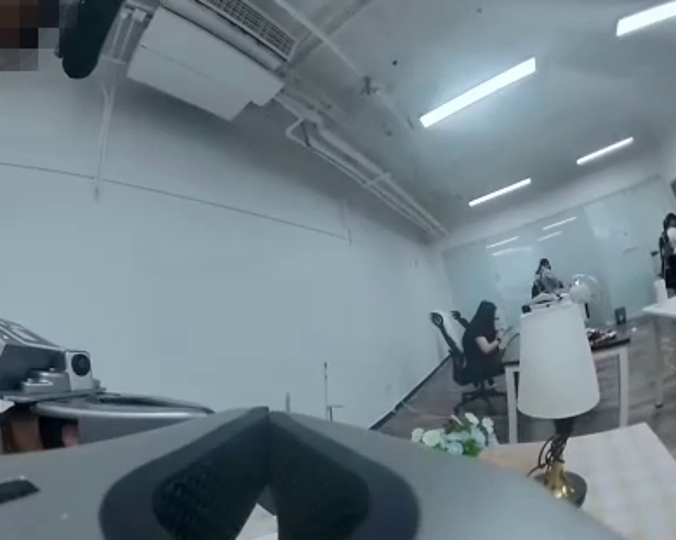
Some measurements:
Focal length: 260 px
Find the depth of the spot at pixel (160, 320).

The depth is 112.6 centimetres.

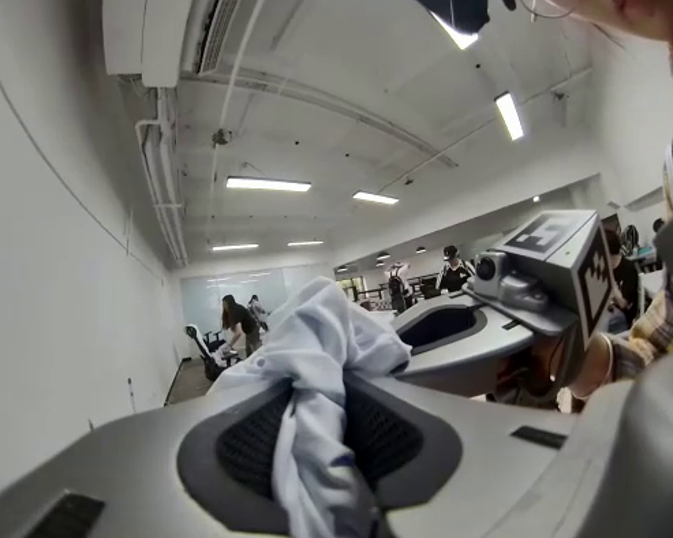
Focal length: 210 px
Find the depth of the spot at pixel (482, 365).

The depth is 9.4 centimetres.

